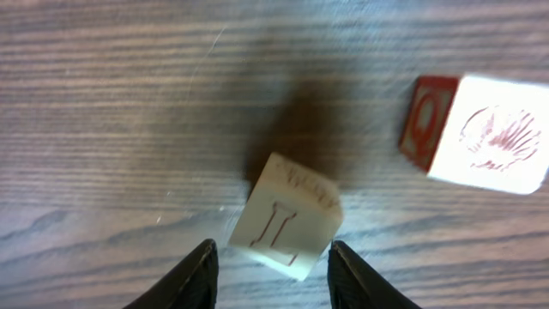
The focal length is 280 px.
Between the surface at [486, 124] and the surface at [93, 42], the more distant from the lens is the surface at [93, 42].
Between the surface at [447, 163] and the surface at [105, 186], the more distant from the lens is the surface at [105, 186].
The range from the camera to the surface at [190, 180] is 125 mm.
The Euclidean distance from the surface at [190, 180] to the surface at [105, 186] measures 43 mm.
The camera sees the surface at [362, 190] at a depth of 117 mm.
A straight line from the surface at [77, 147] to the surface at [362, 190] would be 130 mm long.
